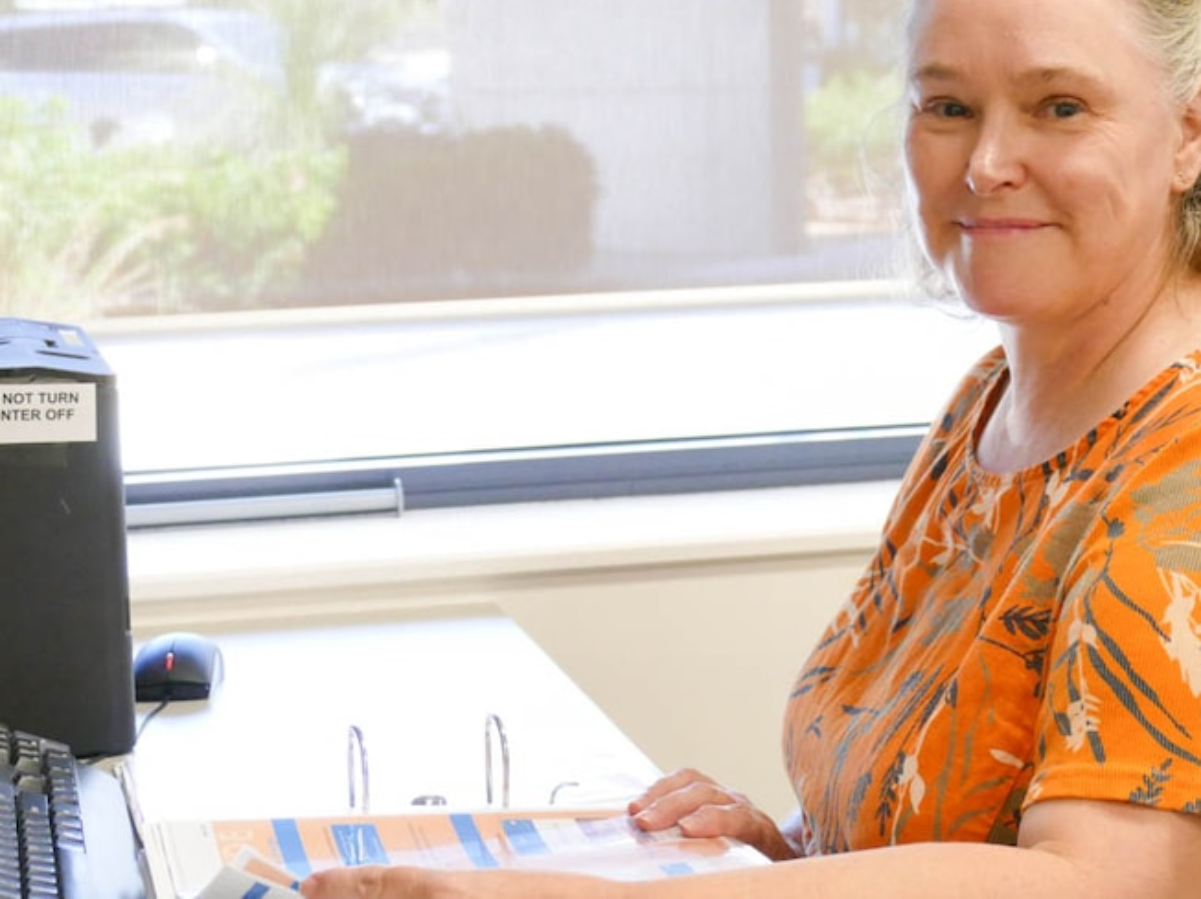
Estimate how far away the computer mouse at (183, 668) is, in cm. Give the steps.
Edge pixels: (132, 668), (222, 668)
Actual size: about 5.3 cm
Apparent size = 222 - 132 = 90 px
Focal length: about 3670 px
Distance from the camera = focal length * actual size / apparent size = 3670 * 5.3 / 90 = 216.1 cm
